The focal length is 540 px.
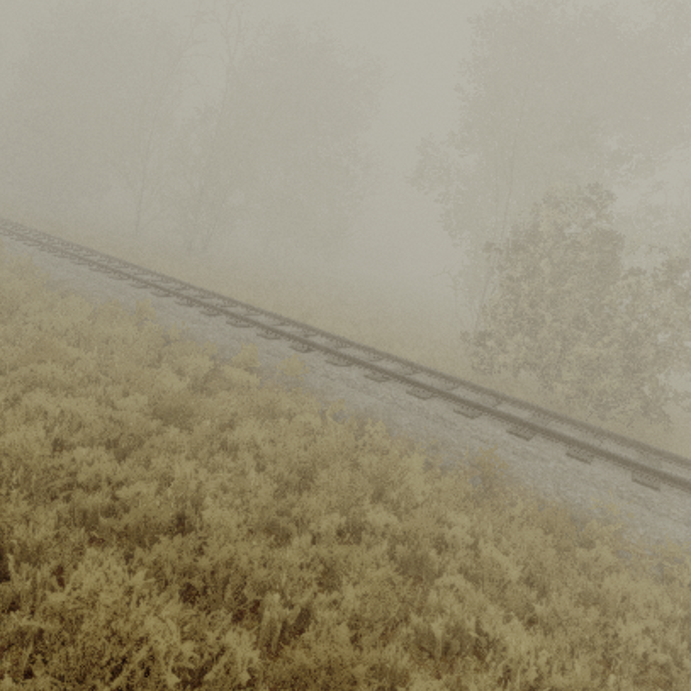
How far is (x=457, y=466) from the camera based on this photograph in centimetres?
889

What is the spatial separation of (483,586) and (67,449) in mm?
5093

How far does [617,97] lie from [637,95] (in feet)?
9.22

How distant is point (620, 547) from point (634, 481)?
6.24 feet

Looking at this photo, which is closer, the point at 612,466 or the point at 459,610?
the point at 459,610

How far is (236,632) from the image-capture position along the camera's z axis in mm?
4564

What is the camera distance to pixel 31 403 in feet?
22.7

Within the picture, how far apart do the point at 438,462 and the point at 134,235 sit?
27.9 m

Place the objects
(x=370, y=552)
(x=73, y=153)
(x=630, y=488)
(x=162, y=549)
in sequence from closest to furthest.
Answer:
(x=162, y=549) → (x=370, y=552) → (x=630, y=488) → (x=73, y=153)

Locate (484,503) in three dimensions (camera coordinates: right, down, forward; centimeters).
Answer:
(199, 224, 840)

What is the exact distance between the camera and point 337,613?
16.2ft

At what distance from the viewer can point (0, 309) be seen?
1041cm

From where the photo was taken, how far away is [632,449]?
1097 centimetres

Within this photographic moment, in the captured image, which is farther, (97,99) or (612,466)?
(97,99)

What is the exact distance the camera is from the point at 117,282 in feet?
49.7

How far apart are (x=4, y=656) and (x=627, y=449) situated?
1060 centimetres

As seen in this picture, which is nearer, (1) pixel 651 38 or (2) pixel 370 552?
(2) pixel 370 552

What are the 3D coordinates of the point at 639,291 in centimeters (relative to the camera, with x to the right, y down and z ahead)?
(693, -138, 1336)

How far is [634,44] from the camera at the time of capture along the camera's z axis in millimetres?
22377

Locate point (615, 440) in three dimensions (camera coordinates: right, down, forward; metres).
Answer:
(5.16, 1.75, 11.16)

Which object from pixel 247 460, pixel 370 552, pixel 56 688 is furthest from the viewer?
pixel 247 460
